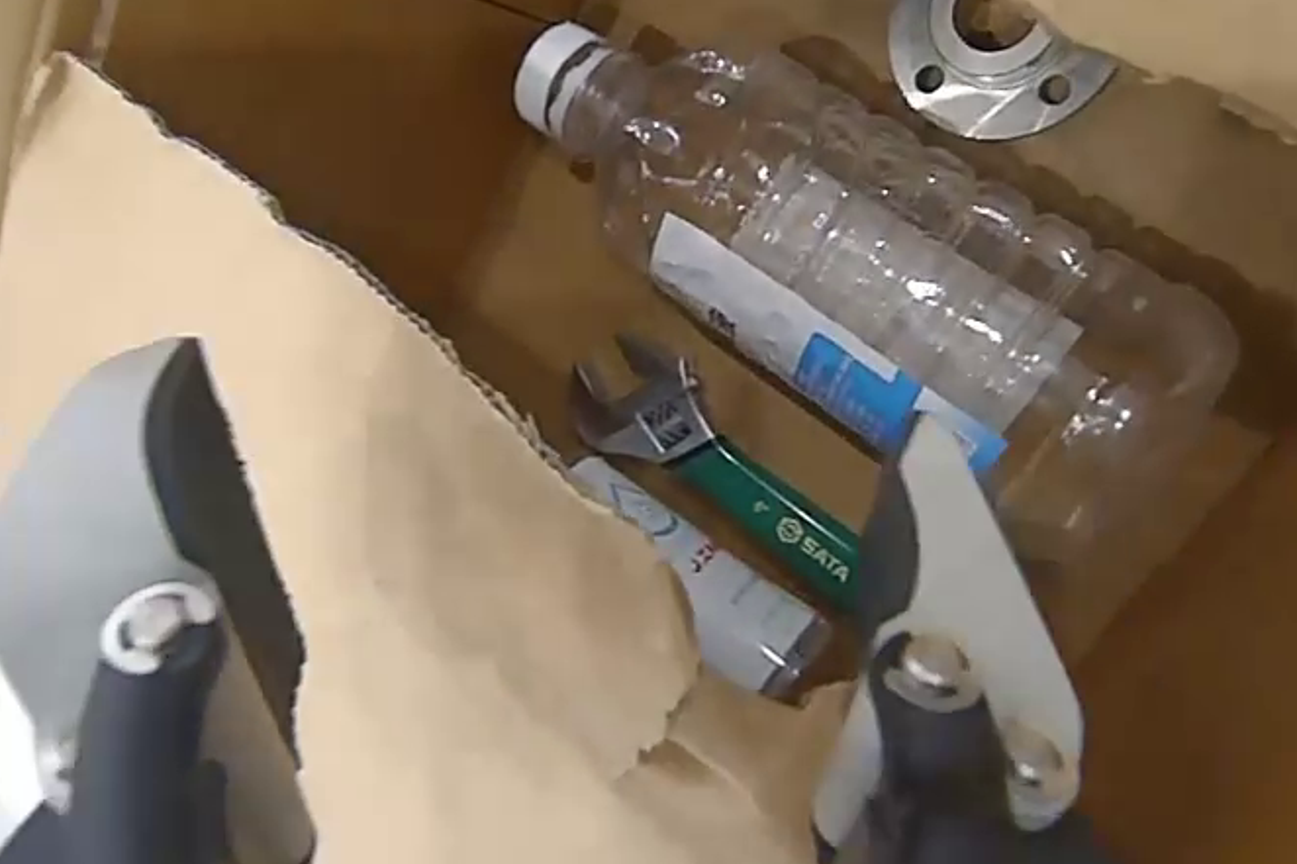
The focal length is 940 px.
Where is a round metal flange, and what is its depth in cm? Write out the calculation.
Pixel: (978, 65)
Edges: (892, 6), (1065, 118)
Apparent size = √((1065 − 892)² + (118 − 6)²) = 206 px
Real size ≈ 5.1 cm
Depth = focal length × real size / apparent size = 940 × 5.1 / 206 = 23.3 cm
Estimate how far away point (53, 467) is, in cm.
9.6
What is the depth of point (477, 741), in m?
0.134
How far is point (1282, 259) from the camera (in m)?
0.204
